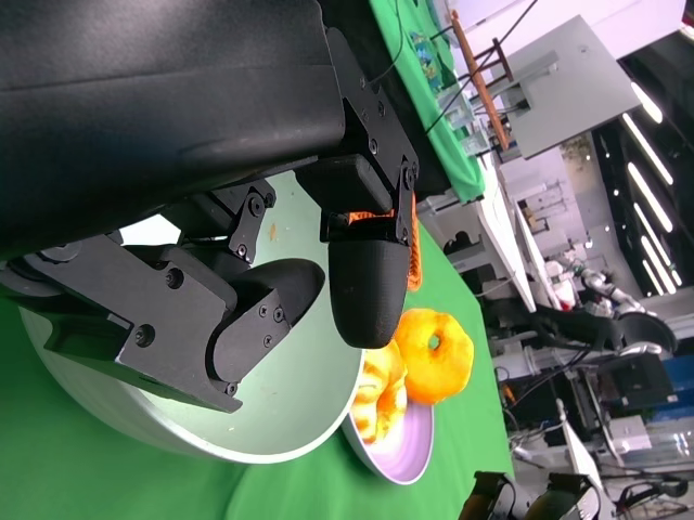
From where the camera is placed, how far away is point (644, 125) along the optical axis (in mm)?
4381

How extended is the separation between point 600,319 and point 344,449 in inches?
73.23

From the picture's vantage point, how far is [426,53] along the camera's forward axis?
938 millimetres

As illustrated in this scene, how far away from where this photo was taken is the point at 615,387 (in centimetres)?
313.8

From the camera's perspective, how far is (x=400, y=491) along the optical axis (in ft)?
1.406

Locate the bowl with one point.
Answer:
(277, 428)

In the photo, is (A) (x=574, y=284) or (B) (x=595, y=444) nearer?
(A) (x=574, y=284)

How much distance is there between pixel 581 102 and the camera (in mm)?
1296

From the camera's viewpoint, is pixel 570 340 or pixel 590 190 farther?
pixel 590 190

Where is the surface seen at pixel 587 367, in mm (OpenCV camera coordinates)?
(1704, 785, 3083)

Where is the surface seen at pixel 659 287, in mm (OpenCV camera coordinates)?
(3295, 294, 4531)

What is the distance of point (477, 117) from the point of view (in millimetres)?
1032

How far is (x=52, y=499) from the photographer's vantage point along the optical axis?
0.596ft

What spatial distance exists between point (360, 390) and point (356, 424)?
1.25 inches

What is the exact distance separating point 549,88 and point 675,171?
3995mm

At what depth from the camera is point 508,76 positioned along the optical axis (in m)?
1.143

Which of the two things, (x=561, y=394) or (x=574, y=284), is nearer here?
(x=574, y=284)

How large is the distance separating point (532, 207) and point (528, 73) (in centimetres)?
377.5
